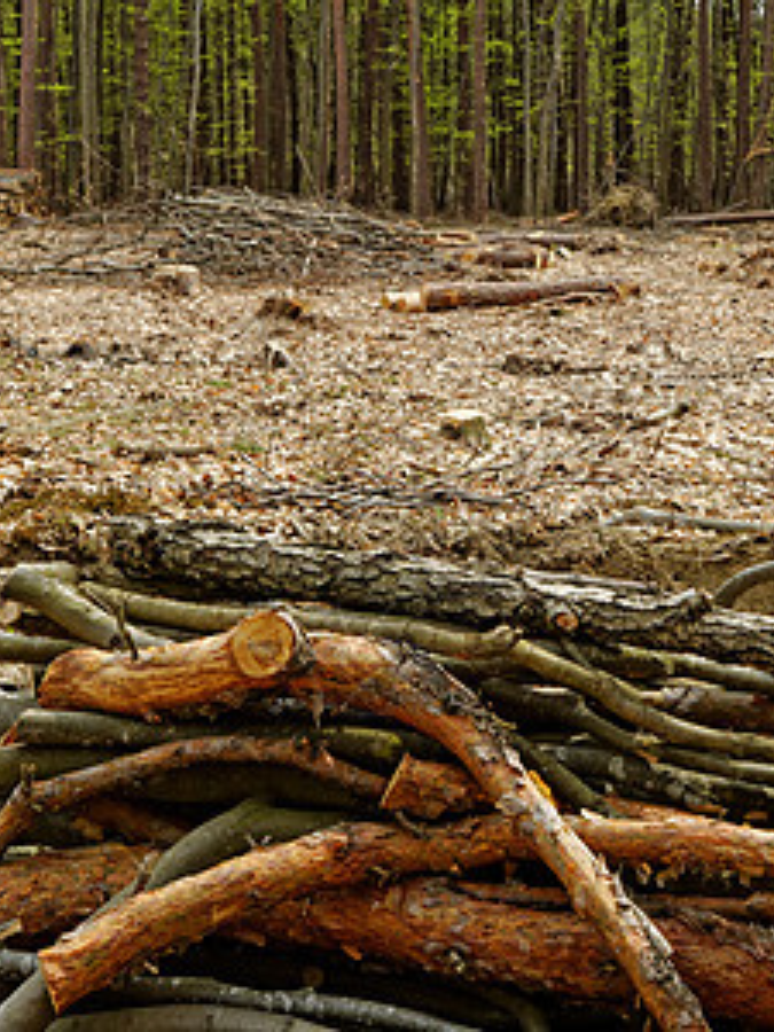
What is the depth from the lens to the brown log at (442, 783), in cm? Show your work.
Opposite edges: (386, 782), (490, 803)
Actual size parallel to the image plane ≈ 26.7 cm
Size in pixels = √((490 − 386)² + (803 − 782)²) = 106 px
Focal length ≈ 1100 px
Distance = focal length × actual size / size in pixels = 1100 × 26.7 / 106 = 277.1 cm
